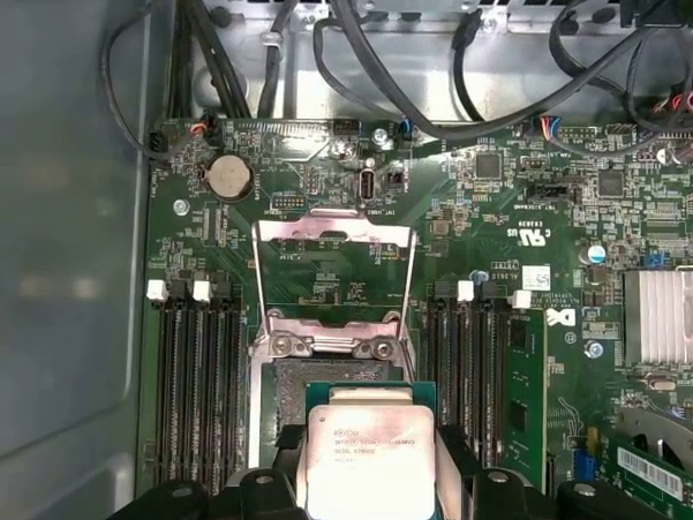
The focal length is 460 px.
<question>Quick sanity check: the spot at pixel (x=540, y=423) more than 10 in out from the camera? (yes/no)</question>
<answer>no</answer>
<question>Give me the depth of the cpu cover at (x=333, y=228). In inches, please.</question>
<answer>8.3</answer>
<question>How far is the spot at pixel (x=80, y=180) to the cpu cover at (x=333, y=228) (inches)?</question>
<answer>4.1</answer>
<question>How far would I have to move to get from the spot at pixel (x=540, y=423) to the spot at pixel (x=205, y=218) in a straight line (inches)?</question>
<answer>6.7</answer>
